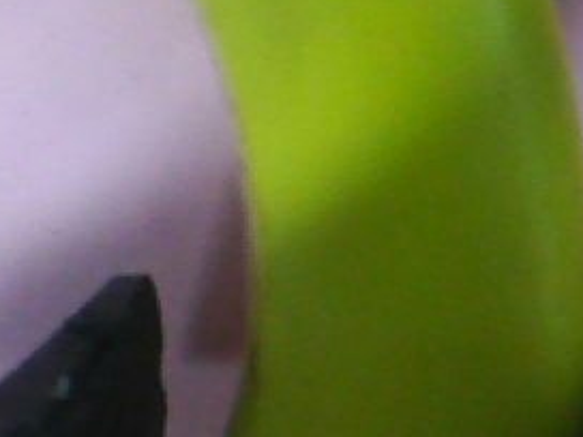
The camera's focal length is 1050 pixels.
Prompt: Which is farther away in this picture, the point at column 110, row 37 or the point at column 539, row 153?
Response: the point at column 110, row 37

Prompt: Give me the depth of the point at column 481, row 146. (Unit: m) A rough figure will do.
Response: approx. 0.09 m

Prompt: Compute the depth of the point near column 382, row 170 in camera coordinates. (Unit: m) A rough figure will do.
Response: approx. 0.09 m

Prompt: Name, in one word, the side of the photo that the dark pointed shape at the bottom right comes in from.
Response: Left

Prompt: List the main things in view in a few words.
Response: Yellow-green object, dark gripper-like tip, pale surface

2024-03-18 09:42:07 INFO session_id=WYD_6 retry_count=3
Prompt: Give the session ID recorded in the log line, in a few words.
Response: WYD_6

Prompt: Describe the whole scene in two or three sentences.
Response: A blurry, yellow-green object fills much of the right side of this close-up, with its lower part in shadow. Behind it is a pale, pinkish-lilac surface. A dark shape, probably a gripper finger, pokes in at the lower left.

